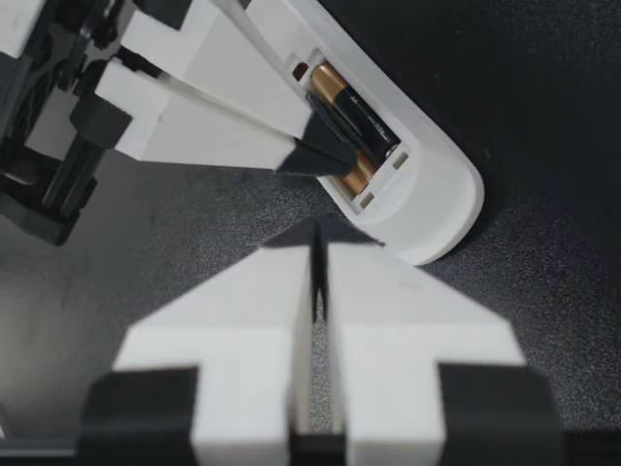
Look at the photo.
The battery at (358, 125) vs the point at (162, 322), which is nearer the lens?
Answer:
point at (162, 322)
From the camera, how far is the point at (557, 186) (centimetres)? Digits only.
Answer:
21.4
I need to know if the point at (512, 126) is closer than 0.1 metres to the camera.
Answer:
No.
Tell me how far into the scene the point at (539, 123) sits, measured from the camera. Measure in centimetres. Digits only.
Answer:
21.8
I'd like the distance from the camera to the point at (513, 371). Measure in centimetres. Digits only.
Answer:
6.1
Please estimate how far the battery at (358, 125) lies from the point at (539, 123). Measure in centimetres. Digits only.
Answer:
6.6
